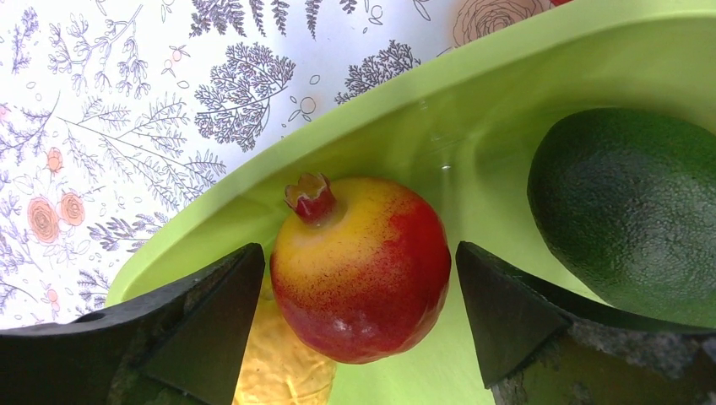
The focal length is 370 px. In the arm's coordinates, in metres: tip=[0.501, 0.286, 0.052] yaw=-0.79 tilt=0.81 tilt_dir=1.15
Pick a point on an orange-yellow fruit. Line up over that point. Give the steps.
Orange-yellow fruit: pixel (361, 261)
Going straight down, the gripper lands at: (359, 251)
Gap right in the image ≈ 0.013 m
Gap up in the image ≈ 0.004 m
Image right, in the arm's axes = (cos(yaw), sin(yaw)) = (cos(-0.79), sin(-0.79)) = (0.704, -0.710)
Image up, in the arm's axes = (-sin(yaw), cos(yaw)) = (0.710, 0.704)
Move = gap right × image right + gap up × image up = 0.013 × (0.704, -0.710) + 0.004 × (0.710, 0.704) = (0.012, -0.006) m
New position = tip + move = (0.501, 0.286) + (0.012, -0.006) = (0.513, 0.280) m
Length of the move = √(0.012² + (-0.006)²) = 0.013 m
Already lined up (within 0.02 m)? 0.013 < 0.02, so yes
